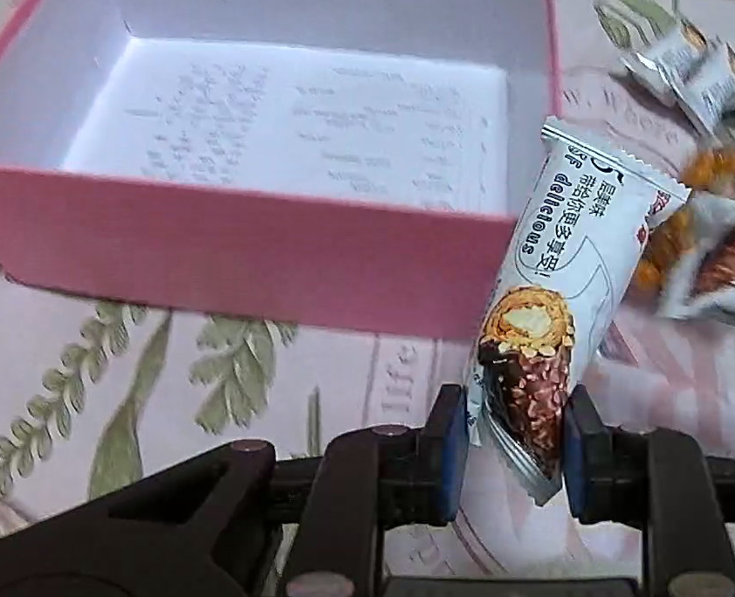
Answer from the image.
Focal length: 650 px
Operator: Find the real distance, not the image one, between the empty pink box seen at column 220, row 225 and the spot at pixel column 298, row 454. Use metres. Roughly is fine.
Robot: 0.11 m
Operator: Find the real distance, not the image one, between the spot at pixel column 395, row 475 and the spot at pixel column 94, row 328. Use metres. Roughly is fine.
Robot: 0.28 m
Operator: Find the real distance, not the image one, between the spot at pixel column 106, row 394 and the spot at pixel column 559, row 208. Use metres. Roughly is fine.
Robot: 0.25 m
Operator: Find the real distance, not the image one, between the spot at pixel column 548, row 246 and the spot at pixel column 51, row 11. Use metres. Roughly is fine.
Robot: 0.32 m
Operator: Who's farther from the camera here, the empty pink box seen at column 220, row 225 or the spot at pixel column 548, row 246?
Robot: the empty pink box seen at column 220, row 225
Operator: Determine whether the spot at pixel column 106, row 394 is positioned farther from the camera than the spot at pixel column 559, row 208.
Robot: yes
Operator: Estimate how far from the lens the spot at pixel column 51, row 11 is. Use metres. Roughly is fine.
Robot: 0.32 m
